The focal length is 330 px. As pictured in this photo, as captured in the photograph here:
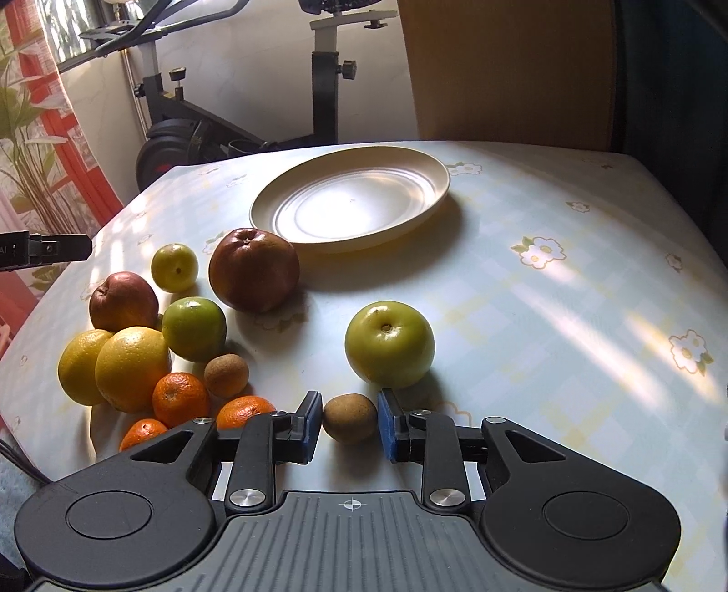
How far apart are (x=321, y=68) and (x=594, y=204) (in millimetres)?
696

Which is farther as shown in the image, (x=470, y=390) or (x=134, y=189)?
(x=134, y=189)

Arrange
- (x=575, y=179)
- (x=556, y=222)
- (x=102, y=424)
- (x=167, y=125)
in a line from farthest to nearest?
(x=167, y=125) → (x=575, y=179) → (x=556, y=222) → (x=102, y=424)

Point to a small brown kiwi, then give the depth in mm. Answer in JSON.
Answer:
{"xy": [349, 418], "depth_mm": 132}

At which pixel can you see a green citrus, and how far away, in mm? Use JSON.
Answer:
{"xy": [194, 329], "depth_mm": 205}

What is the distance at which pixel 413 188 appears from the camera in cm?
32.1

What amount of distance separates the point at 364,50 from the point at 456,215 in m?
0.895

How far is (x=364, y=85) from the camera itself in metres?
0.903

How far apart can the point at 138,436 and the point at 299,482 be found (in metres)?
0.093

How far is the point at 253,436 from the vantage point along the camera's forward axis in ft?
0.272

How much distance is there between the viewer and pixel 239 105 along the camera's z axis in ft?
3.393

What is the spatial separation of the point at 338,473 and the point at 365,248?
0.181m

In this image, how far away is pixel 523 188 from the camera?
0.299 metres

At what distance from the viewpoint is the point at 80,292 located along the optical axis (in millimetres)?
358

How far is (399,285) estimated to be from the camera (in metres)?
0.241

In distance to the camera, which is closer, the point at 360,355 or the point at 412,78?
the point at 360,355

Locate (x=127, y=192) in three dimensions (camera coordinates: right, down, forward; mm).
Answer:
(-912, -519, 1117)

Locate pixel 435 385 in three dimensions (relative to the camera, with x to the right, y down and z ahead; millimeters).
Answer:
(48, 37, 185)

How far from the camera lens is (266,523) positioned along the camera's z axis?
0.051 meters

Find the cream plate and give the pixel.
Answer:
(437, 182)

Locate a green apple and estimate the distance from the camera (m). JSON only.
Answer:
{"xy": [389, 344], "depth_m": 0.162}
